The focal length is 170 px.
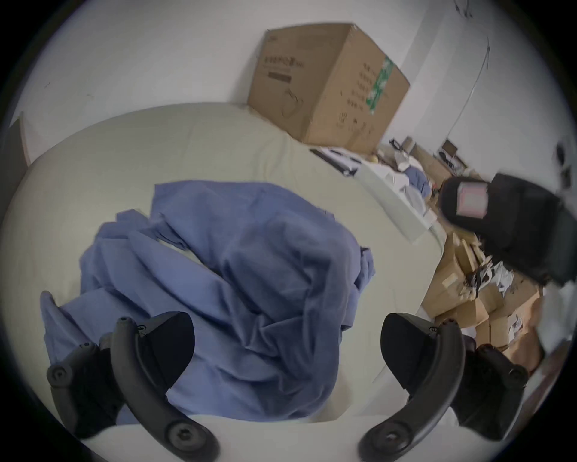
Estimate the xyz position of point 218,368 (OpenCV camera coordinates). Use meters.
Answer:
(-0.065, 0.125, 0.116)

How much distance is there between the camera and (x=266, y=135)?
20.44 inches

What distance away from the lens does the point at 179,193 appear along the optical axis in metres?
0.230

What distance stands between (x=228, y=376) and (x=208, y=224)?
0.179m

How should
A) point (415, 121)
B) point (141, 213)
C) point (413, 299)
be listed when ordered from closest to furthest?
point (141, 213) → point (413, 299) → point (415, 121)

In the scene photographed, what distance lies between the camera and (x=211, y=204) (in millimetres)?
237

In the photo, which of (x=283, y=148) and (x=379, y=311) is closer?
(x=379, y=311)

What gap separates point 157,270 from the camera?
139mm

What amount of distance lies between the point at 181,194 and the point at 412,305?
466 mm

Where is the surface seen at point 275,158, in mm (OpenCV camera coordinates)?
(-35, -193, 422)

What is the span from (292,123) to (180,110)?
1.665 feet

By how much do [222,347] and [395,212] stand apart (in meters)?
0.499

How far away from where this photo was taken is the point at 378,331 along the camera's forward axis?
214 millimetres

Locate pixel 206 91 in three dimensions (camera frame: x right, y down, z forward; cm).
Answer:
(-44.5, -75.9, 64.6)

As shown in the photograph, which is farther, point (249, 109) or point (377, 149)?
point (377, 149)

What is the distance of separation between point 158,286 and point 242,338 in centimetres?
10.0

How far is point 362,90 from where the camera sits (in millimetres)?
466

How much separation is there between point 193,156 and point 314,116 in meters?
0.419

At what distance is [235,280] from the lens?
0.545 feet

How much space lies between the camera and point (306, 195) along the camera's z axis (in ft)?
1.177

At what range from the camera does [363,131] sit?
2.174ft

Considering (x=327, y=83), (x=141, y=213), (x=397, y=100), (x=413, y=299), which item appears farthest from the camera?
(x=397, y=100)

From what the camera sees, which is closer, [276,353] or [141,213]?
[276,353]
